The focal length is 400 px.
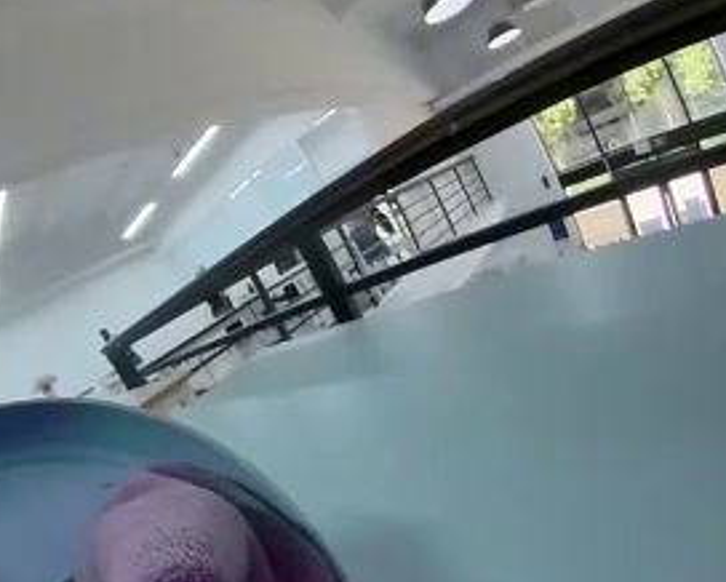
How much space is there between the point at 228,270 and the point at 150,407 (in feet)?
1.64

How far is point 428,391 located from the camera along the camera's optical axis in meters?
0.41

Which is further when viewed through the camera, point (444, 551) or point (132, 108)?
point (132, 108)

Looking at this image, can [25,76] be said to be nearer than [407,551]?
No

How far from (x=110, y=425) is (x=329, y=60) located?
18.748ft

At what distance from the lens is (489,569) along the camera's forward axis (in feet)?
0.61

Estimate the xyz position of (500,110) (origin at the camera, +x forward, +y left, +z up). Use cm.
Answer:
(74.6, -24.7, 30.6)

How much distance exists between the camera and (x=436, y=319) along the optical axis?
1.992 feet

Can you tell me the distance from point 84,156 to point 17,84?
0.66m

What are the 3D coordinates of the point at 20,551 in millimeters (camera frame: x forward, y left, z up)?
(87, 117, -93)

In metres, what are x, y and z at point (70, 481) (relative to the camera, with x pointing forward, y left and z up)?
(0.106, 0.100, -0.067)

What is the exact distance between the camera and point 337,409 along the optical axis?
445mm

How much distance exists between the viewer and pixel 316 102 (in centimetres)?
456.8

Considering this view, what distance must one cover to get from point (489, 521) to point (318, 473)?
159 millimetres

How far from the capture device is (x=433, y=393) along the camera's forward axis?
0.40 metres

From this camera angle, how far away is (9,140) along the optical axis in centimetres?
174.0

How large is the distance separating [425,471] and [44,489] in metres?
0.25

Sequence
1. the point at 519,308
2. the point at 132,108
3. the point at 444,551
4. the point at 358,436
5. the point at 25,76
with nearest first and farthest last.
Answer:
1. the point at 444,551
2. the point at 358,436
3. the point at 519,308
4. the point at 25,76
5. the point at 132,108

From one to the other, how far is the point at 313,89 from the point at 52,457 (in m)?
5.03

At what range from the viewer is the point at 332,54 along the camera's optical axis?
5134 mm

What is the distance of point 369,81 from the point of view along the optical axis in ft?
18.61

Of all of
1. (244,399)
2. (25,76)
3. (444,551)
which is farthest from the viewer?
(25,76)

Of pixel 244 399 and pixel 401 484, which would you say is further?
pixel 244 399
